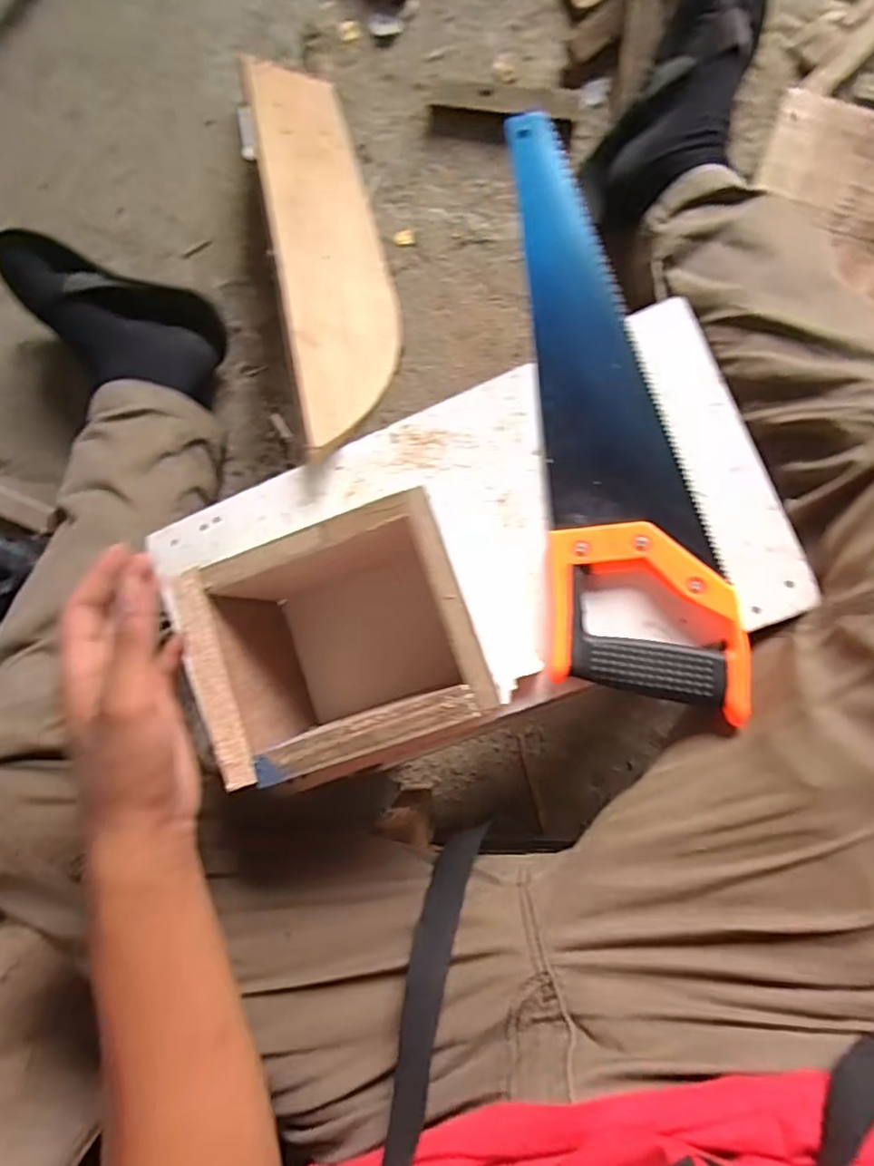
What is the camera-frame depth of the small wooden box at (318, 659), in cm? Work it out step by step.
Edge pixels: (195, 700), (464, 604)
True size across the line of sight ≈ 17.3 cm
Size in pixels = √((464 − 195)² + (700 − 604)²) = 286 px
Focal length ≈ 640 px
Depth = focal length × true size / size in pixels = 640 × 17.3 / 286 = 38.7 cm
